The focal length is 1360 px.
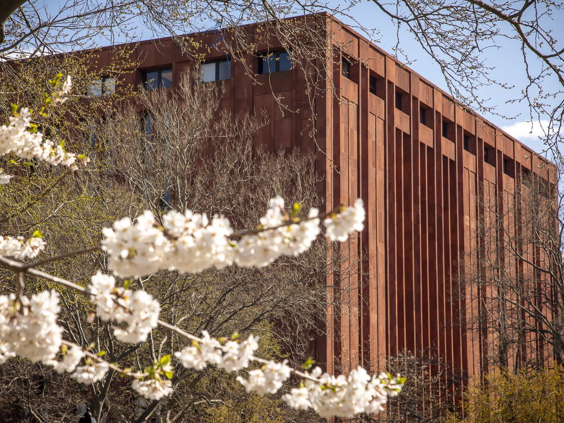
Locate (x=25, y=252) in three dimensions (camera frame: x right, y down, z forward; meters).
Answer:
(-1.73, 0.28, 9.21)

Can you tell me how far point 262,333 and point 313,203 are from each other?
18.7ft

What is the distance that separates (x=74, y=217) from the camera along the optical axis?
27995mm

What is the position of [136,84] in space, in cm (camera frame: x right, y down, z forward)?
(-701, -612, 6584)

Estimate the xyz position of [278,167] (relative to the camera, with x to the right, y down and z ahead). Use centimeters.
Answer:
(-13, -144, 4487)

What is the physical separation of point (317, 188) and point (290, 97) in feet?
16.9

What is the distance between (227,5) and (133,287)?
20250 millimetres

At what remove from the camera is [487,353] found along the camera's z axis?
66.8 meters

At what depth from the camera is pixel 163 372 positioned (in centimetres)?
804

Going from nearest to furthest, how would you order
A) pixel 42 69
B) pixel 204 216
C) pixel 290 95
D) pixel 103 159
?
pixel 204 216
pixel 42 69
pixel 103 159
pixel 290 95

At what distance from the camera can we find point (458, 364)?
73734 millimetres

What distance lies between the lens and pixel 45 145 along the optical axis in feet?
34.7

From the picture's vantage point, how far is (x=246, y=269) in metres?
37.2

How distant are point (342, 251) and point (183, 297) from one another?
6719 millimetres

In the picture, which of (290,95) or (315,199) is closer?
(315,199)

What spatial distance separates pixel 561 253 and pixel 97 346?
94.1 feet

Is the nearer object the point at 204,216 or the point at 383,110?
the point at 204,216

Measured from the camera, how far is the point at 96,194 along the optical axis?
3938 cm

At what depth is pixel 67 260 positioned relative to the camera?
3088 centimetres

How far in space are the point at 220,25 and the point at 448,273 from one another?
188ft

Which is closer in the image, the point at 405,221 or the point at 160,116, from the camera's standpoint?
the point at 160,116

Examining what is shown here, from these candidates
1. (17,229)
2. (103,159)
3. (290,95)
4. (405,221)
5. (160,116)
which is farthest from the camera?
(405,221)

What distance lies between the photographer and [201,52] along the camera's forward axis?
63.8 m
